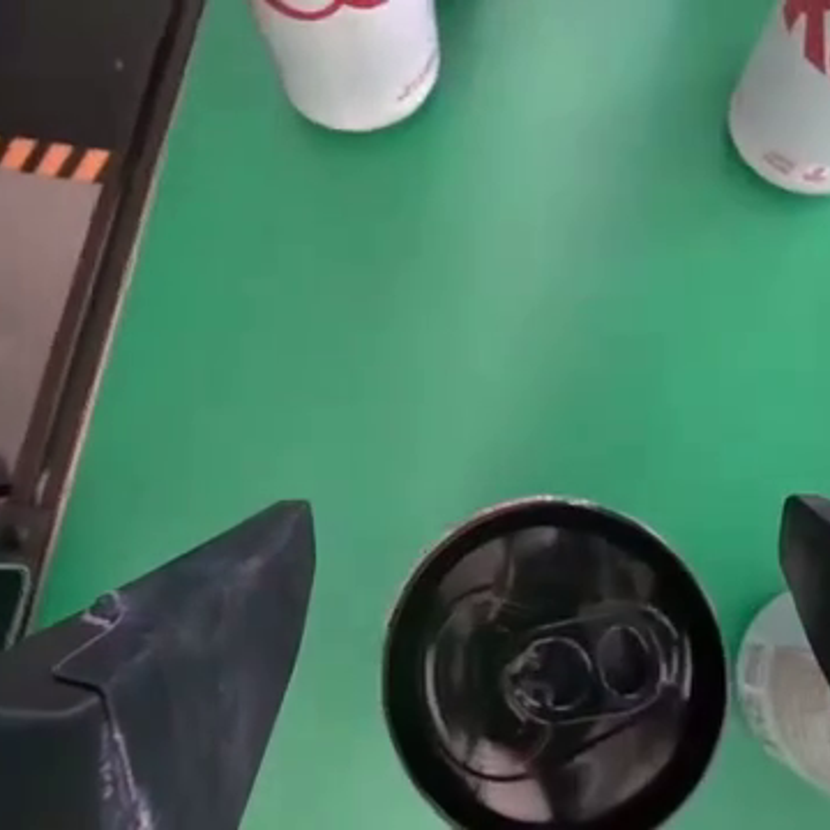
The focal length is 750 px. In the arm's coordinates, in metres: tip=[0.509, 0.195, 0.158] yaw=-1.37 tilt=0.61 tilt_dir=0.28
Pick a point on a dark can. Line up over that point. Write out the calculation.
Dark can: at (559, 658)
Going straight down, the gripper lands at: (568, 547)
Error right in the image ≈ -0.001 m
Error up in the image ≈ -0.017 m
Image right, in the arm's axes = (cos(yaw), sin(yaw)) = (cos(-1.37), sin(-1.37)) = (0.199, -0.980)
Image up, in the arm's axes = (-sin(yaw), cos(yaw)) = (0.980, 0.199)
Move = error right × image right + error up × image up = -0.001 × (0.199, -0.980) + (-0.017) × (0.980, 0.199) = (-0.017, -0.002) m
Goal = tip + move = (0.509, 0.195) + (-0.017, -0.002) = (0.492, 0.193) m
Length of the move = √((-0.017)² + (-0.002)²) = 0.017 m
Lined up already (within 0.02 m)? 0.017 < 0.02, so yes
